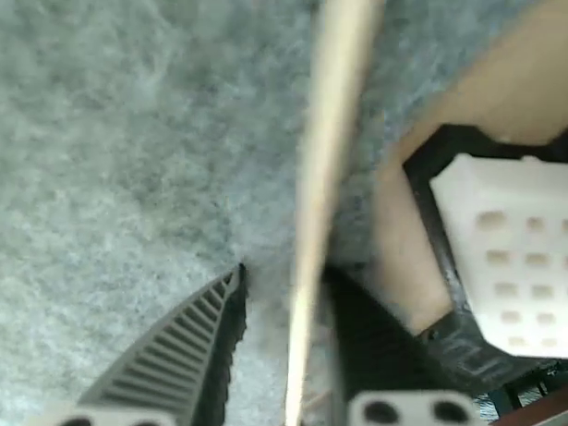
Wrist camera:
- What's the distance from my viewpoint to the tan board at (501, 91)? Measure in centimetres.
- ~9.6 cm.
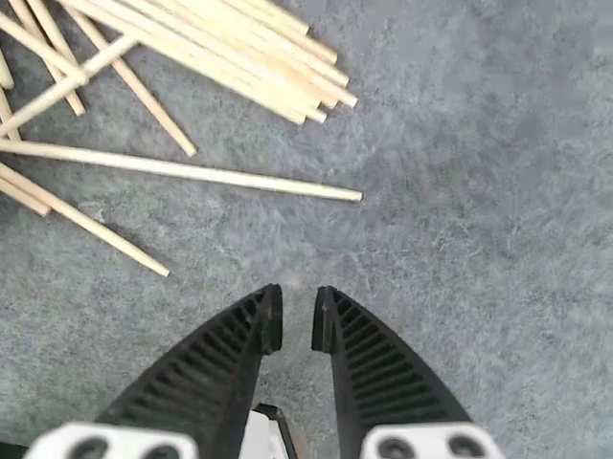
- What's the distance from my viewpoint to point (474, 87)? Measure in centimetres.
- ~23.0 cm.
